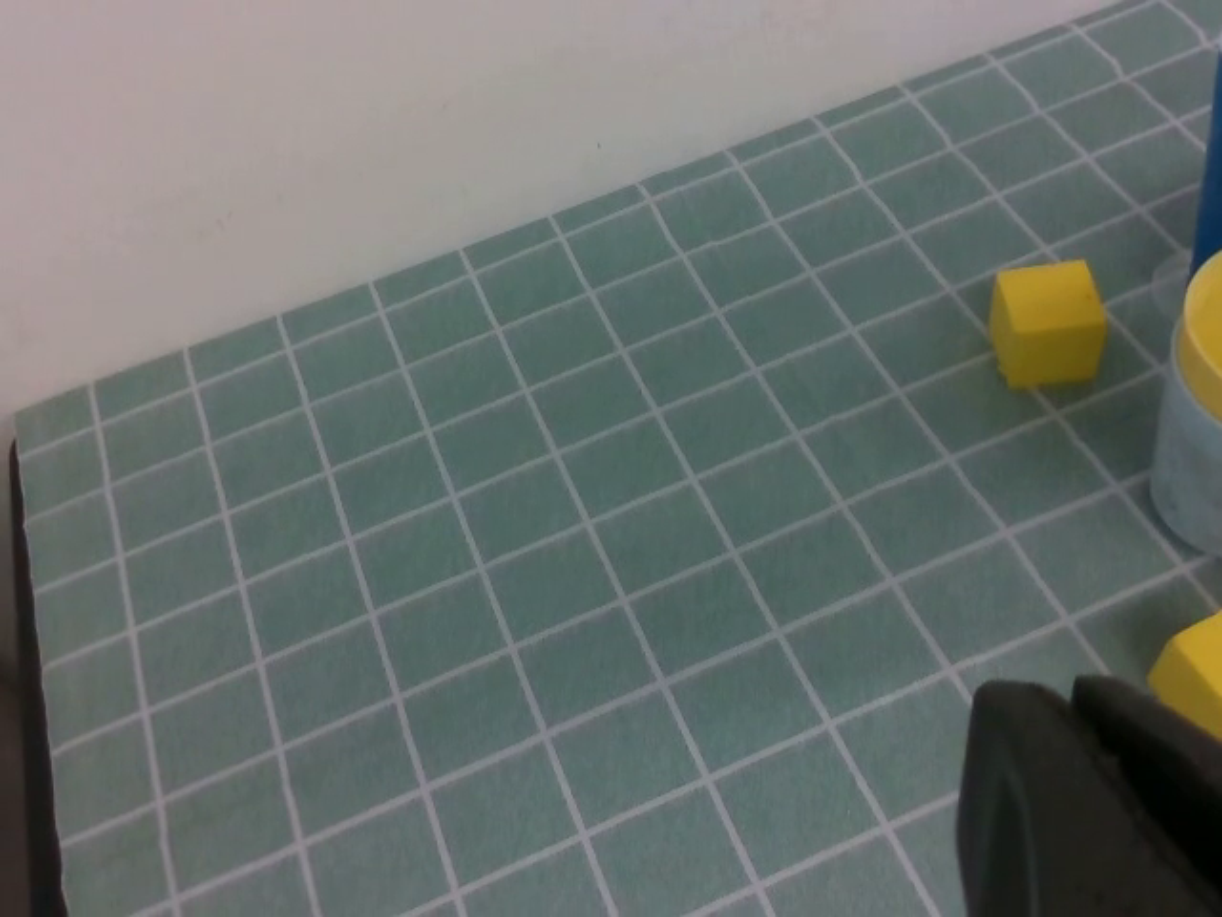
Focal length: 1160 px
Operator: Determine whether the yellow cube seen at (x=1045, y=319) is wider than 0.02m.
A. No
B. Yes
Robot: B.
